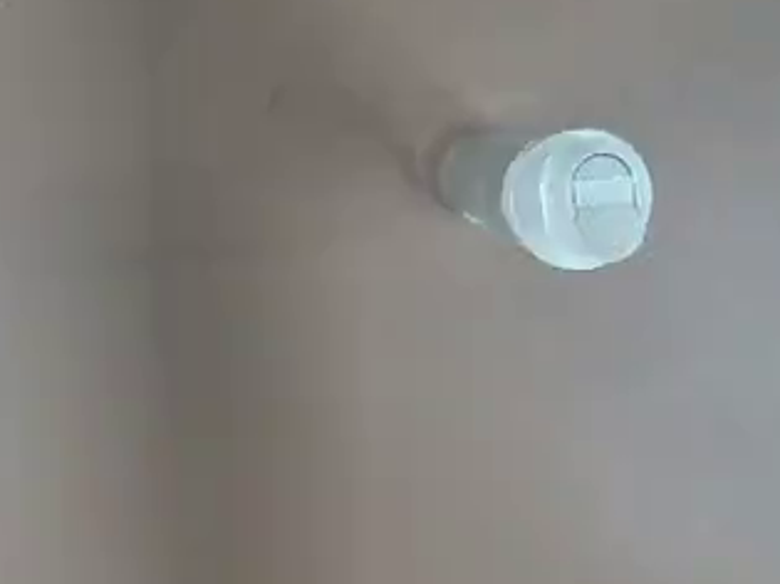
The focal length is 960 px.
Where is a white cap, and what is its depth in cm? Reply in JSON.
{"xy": [575, 194], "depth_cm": 38.3}
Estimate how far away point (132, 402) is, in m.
0.653
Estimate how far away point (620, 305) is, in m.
0.637
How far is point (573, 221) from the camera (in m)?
0.386
